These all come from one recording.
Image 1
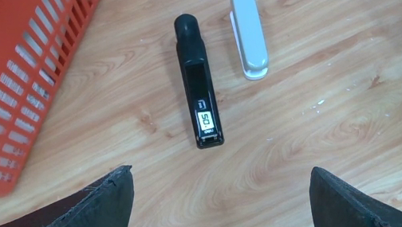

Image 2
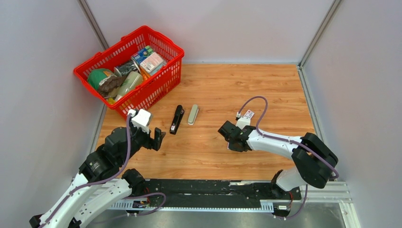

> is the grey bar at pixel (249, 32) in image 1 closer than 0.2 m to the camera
no
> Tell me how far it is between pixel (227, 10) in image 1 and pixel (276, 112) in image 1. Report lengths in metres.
Somewhere around 0.159 m.
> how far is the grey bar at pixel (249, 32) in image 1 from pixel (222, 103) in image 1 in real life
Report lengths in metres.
Around 0.089 m.
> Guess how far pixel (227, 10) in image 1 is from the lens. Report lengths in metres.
Depth: 0.471 m.
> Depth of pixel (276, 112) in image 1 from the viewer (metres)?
Maybe 0.409 m.
